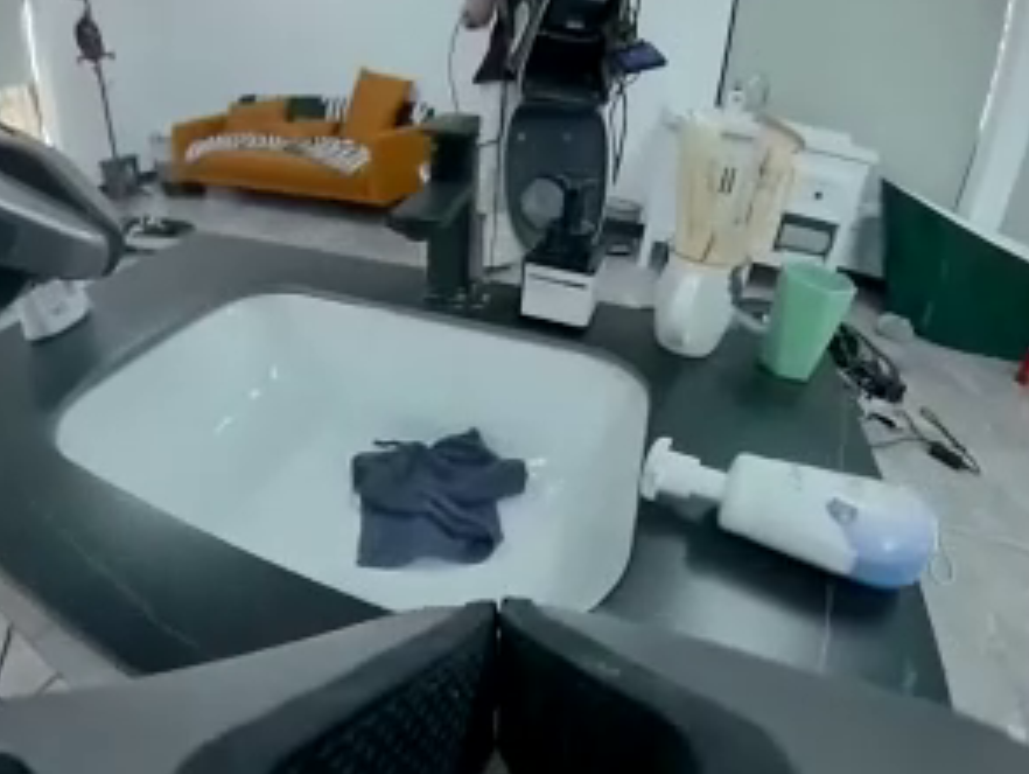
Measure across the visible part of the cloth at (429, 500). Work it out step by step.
Actual size ≈ 14.7 cm
Edges: (361, 506), (518, 493)
Size in pixels = sqrt((518 - 361)^2 + (506 - 493)^2) = 158 px
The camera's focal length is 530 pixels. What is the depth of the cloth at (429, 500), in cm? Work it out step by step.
Distance = focal length * actual size / size in pixels = 530 * 14.7 / 158 = 49.3 cm
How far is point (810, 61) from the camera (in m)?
2.43
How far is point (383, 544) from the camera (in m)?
0.43
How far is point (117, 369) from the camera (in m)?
0.40
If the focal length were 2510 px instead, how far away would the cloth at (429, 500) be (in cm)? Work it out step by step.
Distance = focal length * actual size / size in pixels = 2510 * 14.7 / 158 = 233.5 cm
